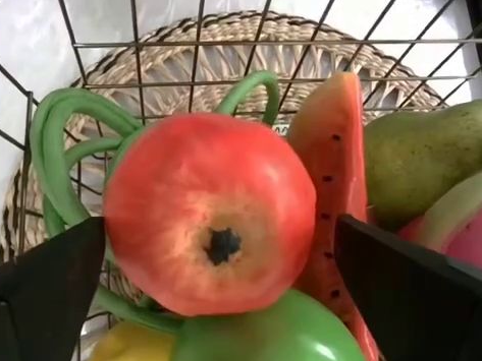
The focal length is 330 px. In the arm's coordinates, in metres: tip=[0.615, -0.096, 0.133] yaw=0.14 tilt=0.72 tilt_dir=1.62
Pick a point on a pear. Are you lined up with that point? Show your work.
Pear: at (426, 144)
Spot straight below the gripper: (228, 233)
Gap right in the picture ≈ 0.104 m
Gap up in the picture ≈ 0.051 m
Picture right, in the arm's axes = (cos(yaw), sin(yaw)) = (cos(0.14), sin(0.14)) = (0.990, 0.140)
Picture up, in the arm's axes = (-sin(yaw), cos(yaw)) = (-0.140, 0.990)
Move = gap right × picture right + gap up × picture up = 0.104 × (0.990, 0.140) + 0.051 × (-0.140, 0.990) = (0.096, 0.065) m
Target = tip + move = (0.615, -0.096) + (0.096, 0.065) = (0.711, -0.031) m
Distance to move = √(0.096² + 0.065²) = 0.116 m
Lined up (within 0.02 m)? 0.116 ≥ 0.02, so no
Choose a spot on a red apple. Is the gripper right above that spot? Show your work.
Red apple: at (212, 226)
Spot straight below the gripper: (228, 233)
Gap right in the picture ≈ -0.007 m
Gap up in the picture ≈ -0.001 m
Picture right, in the arm's axes = (cos(yaw), sin(yaw)) = (cos(0.14), sin(0.14)) = (0.990, 0.140)
Picture up, in the arm's axes = (-sin(yaw), cos(yaw)) = (-0.140, 0.990)
Move = gap right × picture right + gap up × picture up = -0.007 × (0.990, 0.140) + (-0.001) × (-0.140, 0.990) = (-0.007, -0.002) m
Target = tip + move = (0.615, -0.096) + (-0.007, -0.002) = (0.608, -0.098) m
Distance to move = √((-0.007)² + (-0.002)²) = 0.007 m
Lined up (within 0.02 m)? 0.007 < 0.02, so yes
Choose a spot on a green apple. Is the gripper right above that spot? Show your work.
Green apple: at (267, 338)
Spot straight below the gripper: (228, 233)
Gap right in the picture ≈ 0.012 m
Gap up in the picture ≈ -0.031 m
Picture right, in the arm's axes = (cos(yaw), sin(yaw)) = (cos(0.14), sin(0.14)) = (0.990, 0.140)
Picture up, in the arm's axes = (-sin(yaw), cos(yaw)) = (-0.140, 0.990)
Move = gap right × picture right + gap up × picture up = 0.012 × (0.990, 0.140) + (-0.031) × (-0.140, 0.990) = (0.016, -0.029) m
Target = tip + move = (0.615, -0.096) + (0.016, -0.029) = (0.631, -0.125) m
Distance to move = √(0.016² + (-0.029)²) = 0.033 m
Lined up (within 0.02 m)? 0.033 ≥ 0.02, so no
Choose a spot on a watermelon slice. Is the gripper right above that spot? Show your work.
Watermelon slice: at (334, 171)
Spot straight below the gripper: (228, 233)
Gap right in the picture ≈ 0.051 m
Gap up in the picture ≈ 0.032 m
Picture right, in the arm's axes = (cos(yaw), sin(yaw)) = (cos(0.14), sin(0.14)) = (0.990, 0.140)
Picture up, in the arm's axes = (-sin(yaw), cos(yaw)) = (-0.140, 0.990)
Move = gap right × picture right + gap up × picture up = 0.051 × (0.990, 0.140) + 0.032 × (-0.140, 0.990) = (0.046, 0.039) m
Target = tip + move = (0.615, -0.096) + (0.046, 0.039) = (0.661, -0.057) m
Distance to move = √(0.046² + 0.039²) = 0.060 m
Lined up (within 0.02 m)? 0.060 ≥ 0.02, so no
